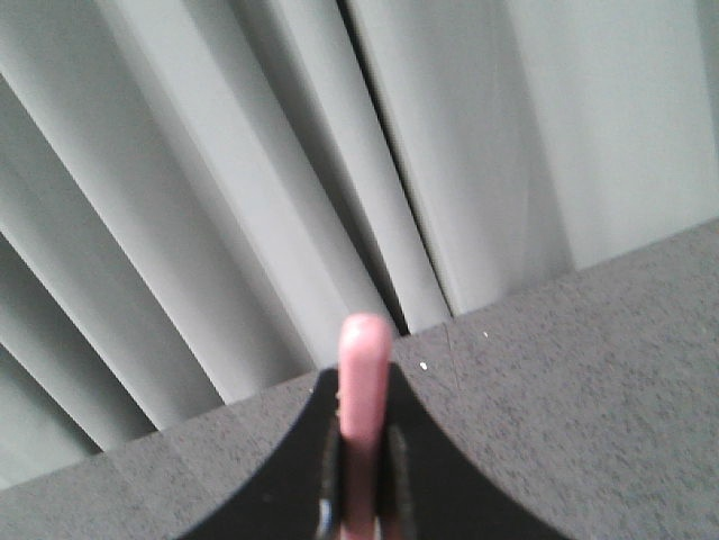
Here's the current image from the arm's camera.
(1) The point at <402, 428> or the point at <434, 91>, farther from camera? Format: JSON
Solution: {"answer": "point at <434, 91>"}
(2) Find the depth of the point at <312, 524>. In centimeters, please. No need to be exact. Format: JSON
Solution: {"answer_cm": 6}
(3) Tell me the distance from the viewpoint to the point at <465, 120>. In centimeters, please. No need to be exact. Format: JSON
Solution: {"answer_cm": 44}
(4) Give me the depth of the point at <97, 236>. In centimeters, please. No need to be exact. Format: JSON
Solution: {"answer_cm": 50}
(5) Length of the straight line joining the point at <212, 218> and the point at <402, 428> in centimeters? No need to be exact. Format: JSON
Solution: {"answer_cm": 43}
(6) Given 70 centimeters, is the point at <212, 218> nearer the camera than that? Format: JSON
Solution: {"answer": true}
